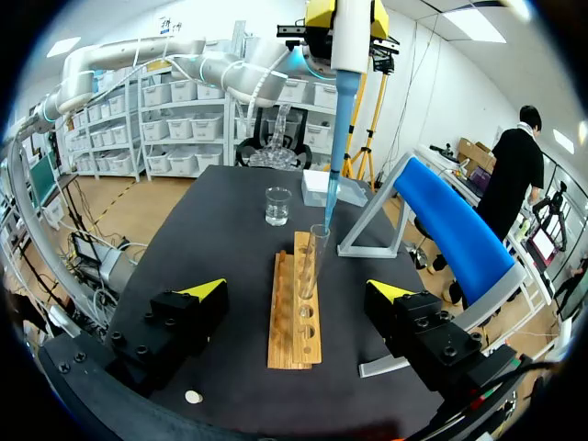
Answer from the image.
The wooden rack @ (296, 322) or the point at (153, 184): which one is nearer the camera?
The wooden rack @ (296, 322).
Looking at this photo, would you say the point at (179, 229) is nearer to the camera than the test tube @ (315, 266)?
No.
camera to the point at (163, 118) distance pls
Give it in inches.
66.4 inches.
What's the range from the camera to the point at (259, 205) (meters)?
0.571 meters.
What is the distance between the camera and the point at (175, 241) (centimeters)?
40.3 centimeters.
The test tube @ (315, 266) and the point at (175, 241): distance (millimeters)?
370 millimeters.
